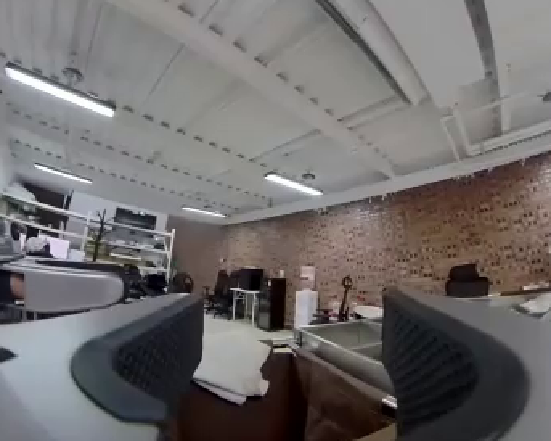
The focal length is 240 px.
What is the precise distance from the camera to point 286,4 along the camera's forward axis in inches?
47.93

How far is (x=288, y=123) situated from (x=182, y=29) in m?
1.605

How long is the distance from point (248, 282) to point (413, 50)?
5.103 meters

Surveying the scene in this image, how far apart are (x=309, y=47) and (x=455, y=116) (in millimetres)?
1587

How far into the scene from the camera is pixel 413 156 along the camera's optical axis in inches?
127.20

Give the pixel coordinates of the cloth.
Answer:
(232, 370)

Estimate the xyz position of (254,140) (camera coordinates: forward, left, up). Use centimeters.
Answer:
(313.7, 29.6, 106.8)

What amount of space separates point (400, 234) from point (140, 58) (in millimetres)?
4067

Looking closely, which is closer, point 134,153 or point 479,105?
point 479,105

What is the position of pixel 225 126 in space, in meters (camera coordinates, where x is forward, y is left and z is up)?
(2.814, 0.640, 1.147)

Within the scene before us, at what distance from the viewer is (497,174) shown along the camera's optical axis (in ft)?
8.266

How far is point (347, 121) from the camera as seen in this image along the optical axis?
2.551 meters

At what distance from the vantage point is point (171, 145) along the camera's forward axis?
3352mm

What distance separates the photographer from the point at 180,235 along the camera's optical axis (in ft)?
18.867

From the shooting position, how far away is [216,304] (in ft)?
19.442

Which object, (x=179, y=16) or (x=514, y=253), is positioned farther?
(x=514, y=253)

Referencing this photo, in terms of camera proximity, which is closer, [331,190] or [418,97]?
[418,97]

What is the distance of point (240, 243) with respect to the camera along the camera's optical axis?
21.658ft
